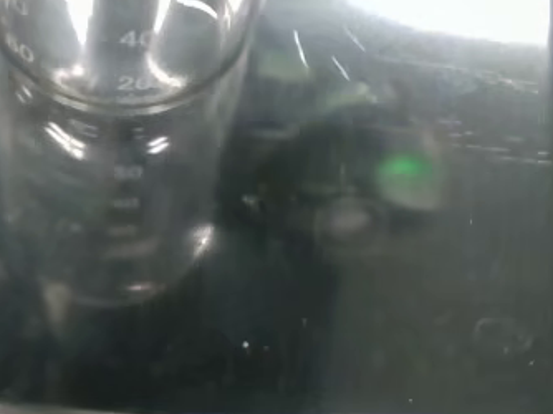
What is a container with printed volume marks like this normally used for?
It is normally used for holding and roughly measuring liquids.

How far back from the lens is the surface at x=47, y=356? Report lengths in meters.
0.155

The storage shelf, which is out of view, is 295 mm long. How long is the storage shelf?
The storage shelf is 295 mm long.

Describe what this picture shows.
A clear beaker with white measurement markings stands on a dark, shiny surface that shows reflections, including a green glow.

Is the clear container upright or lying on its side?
Upright

